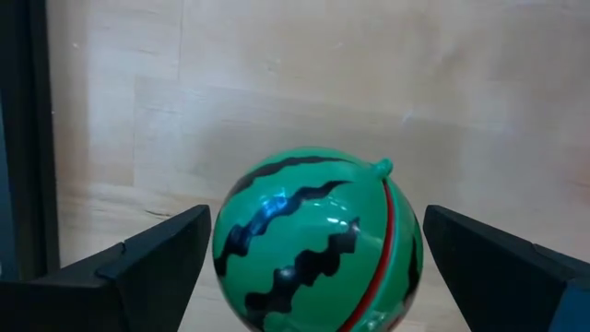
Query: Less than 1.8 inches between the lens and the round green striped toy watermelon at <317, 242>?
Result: no
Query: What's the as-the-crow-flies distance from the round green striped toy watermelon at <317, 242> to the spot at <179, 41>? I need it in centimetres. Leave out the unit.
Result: 9.0
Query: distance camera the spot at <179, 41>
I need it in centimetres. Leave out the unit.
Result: 11.2
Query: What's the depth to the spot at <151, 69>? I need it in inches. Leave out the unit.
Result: 4.5
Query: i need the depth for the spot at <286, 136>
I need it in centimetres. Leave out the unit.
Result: 11.9
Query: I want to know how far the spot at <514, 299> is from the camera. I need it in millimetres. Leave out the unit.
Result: 70
